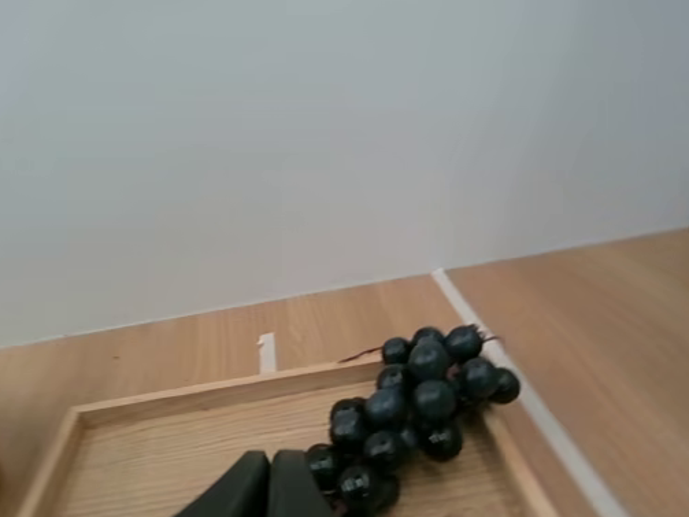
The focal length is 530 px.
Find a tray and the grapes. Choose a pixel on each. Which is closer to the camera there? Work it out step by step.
Tray: pixel (140, 475), depth: about 30.9 cm
Grapes: pixel (419, 392), depth: about 25.9 cm
Compare the depths: 25.9 < 30.9
Answer: grapes
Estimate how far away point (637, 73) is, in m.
0.436
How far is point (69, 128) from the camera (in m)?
0.404
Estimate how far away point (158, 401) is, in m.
0.347
